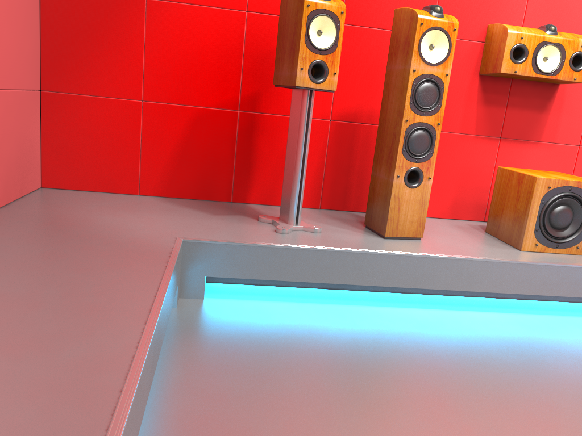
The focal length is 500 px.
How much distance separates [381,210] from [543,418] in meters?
1.14

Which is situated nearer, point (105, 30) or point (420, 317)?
point (420, 317)

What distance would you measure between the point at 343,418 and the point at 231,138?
5.63ft

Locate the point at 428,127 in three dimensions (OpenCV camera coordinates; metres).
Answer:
(0.62, -0.41, 2.27)

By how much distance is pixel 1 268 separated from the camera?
1514 millimetres

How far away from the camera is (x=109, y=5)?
8.16 feet

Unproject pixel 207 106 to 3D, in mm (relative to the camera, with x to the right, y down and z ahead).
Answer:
(-439, -589, 2658)

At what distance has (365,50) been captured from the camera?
2.69 meters

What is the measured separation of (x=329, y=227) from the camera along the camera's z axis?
2455 mm

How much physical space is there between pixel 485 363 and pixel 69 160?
2193mm

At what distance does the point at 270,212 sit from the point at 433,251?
0.87m

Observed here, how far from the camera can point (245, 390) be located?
146 cm

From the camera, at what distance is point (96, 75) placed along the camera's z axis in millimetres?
2558

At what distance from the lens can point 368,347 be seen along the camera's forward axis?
1813 millimetres

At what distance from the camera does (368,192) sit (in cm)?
288

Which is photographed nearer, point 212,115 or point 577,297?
point 577,297

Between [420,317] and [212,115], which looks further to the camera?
[212,115]

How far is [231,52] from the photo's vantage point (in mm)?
2609

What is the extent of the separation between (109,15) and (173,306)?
1522 millimetres

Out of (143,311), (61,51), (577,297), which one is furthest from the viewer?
(61,51)

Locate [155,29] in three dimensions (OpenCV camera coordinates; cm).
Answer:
(-68, -95, 254)

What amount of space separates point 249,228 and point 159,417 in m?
1.10

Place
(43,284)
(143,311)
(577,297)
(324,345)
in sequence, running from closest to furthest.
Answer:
(143,311) < (43,284) < (324,345) < (577,297)
